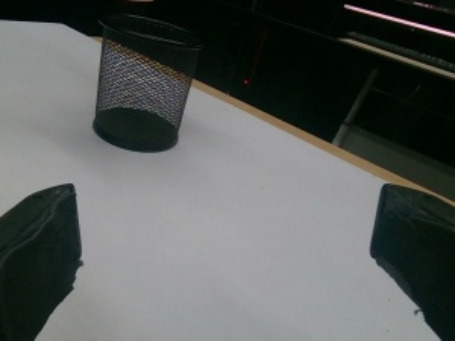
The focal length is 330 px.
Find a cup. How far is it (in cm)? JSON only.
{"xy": [143, 85], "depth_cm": 26.6}
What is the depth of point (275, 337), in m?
0.170
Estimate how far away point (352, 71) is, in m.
1.520
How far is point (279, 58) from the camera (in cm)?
172.8
